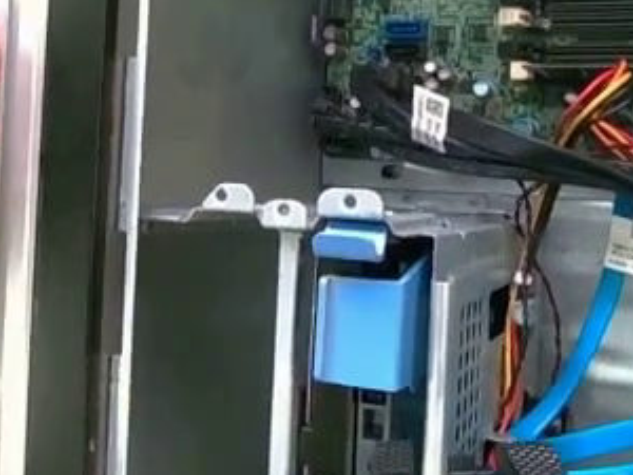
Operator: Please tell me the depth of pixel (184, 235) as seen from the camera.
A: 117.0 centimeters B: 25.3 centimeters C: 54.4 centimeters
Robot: B
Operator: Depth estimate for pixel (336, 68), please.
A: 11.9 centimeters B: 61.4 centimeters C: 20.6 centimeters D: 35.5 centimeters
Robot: D
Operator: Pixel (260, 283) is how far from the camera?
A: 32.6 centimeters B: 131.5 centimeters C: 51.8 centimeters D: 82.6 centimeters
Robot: A
